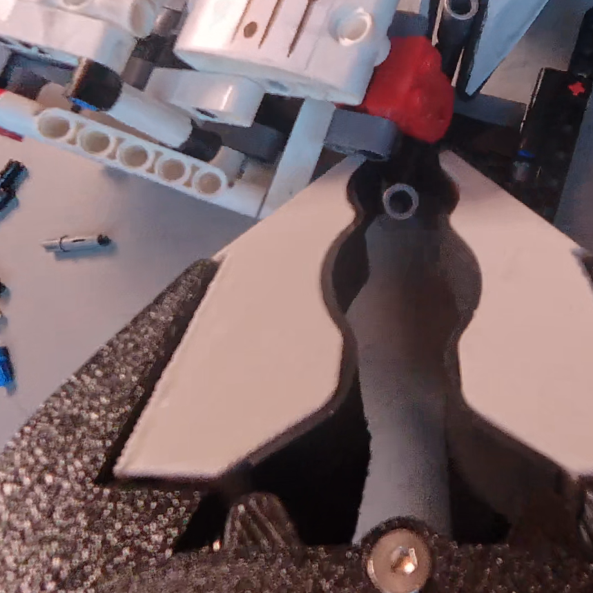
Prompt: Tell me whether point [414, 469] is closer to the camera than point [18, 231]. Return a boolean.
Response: true

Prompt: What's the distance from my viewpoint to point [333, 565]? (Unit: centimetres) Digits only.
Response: 5.7

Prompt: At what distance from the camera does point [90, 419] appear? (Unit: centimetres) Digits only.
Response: 8.0

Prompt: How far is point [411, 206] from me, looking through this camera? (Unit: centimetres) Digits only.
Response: 12.4

